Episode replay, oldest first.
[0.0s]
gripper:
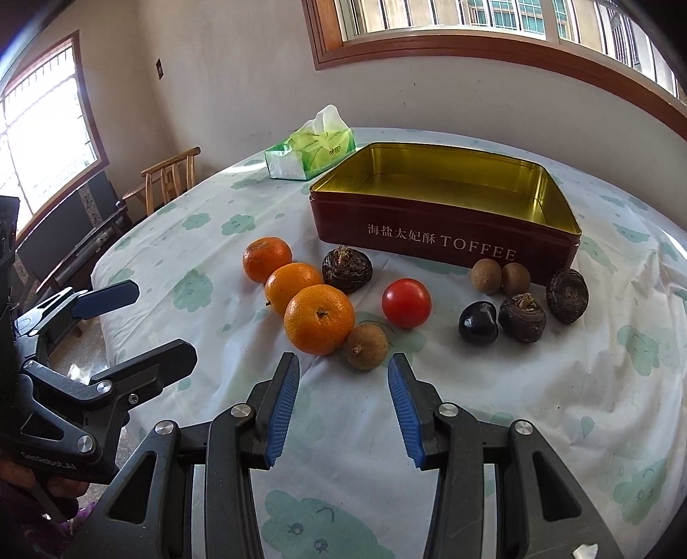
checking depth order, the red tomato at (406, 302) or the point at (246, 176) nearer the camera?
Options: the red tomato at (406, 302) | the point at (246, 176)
the red tomato at (406, 302)

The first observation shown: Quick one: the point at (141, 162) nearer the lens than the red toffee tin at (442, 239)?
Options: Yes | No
No

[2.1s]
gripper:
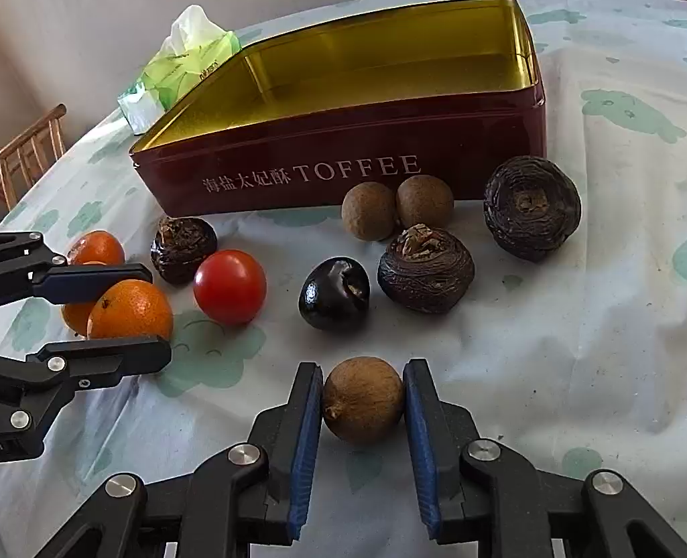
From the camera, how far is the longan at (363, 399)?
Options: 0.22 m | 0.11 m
0.11 m

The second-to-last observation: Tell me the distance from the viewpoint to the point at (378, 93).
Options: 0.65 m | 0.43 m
0.65 m

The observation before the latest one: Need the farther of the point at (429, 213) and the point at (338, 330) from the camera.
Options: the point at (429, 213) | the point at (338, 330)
the point at (429, 213)

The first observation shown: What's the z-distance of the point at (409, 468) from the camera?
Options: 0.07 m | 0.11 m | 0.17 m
0.11 m

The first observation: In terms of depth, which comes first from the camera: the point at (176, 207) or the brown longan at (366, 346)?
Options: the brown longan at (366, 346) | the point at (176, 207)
the brown longan at (366, 346)

